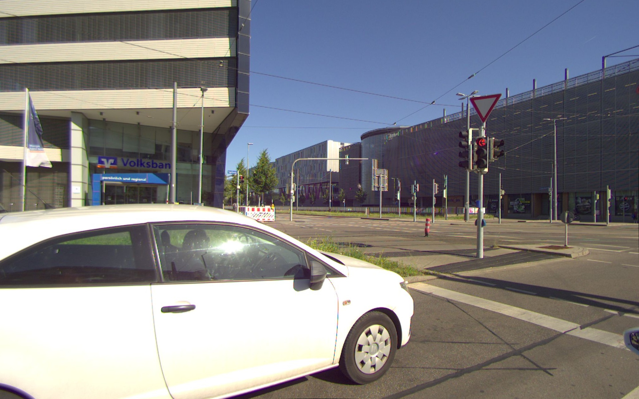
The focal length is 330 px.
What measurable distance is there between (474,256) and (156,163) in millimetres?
30405

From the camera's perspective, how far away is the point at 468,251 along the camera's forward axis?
9.70m

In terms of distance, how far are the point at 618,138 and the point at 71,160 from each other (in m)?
70.7

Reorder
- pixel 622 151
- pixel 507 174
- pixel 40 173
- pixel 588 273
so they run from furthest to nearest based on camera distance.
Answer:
1. pixel 507 174
2. pixel 622 151
3. pixel 40 173
4. pixel 588 273

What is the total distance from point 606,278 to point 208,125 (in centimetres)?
3122

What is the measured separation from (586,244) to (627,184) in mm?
52938

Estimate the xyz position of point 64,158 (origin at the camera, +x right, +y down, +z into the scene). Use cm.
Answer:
(-2219, -362, 2824)

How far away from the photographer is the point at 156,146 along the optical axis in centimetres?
3521

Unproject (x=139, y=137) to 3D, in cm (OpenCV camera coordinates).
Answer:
(-1726, -581, 3095)

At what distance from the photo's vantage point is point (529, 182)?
204 feet

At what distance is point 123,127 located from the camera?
99.5 feet

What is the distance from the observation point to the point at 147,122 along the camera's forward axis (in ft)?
100

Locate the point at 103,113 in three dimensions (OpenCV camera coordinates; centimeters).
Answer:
(-1844, -718, 2768)

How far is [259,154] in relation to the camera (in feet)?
119

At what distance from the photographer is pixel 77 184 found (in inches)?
1064

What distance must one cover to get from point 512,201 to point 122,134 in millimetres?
66891

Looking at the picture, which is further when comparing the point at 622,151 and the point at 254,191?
the point at 622,151

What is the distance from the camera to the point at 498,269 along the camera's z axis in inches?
286

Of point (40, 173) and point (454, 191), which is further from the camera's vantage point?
point (454, 191)

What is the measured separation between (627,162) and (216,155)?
194 ft

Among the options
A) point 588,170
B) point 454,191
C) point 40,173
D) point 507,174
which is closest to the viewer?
point 40,173

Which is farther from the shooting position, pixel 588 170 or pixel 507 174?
pixel 507 174

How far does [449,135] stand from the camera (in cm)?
7856
